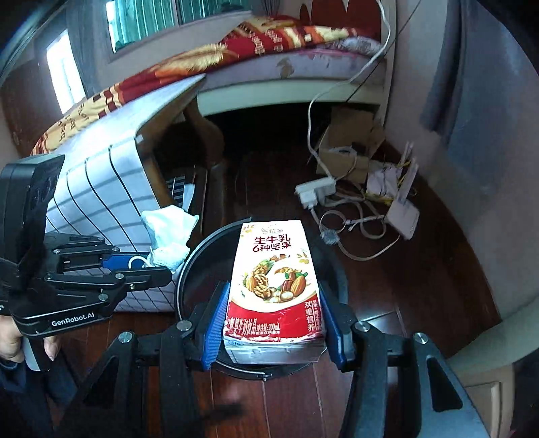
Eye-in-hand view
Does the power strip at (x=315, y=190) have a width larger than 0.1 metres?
Nope
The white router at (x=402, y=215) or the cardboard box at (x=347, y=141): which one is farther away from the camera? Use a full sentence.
Of the white router at (x=402, y=215) and the cardboard box at (x=347, y=141), the camera is farther from the cardboard box.
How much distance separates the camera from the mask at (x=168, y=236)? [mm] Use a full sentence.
The camera sees the mask at (x=168, y=236) at a depth of 162 millimetres.
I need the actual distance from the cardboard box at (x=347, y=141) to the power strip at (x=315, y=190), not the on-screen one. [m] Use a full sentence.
As the crow flies, the cardboard box at (x=347, y=141) to the power strip at (x=315, y=190) is 0.38 metres.
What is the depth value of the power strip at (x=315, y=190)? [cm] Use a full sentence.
In camera coordinates, the power strip at (x=315, y=190) has a depth of 66 centimetres.
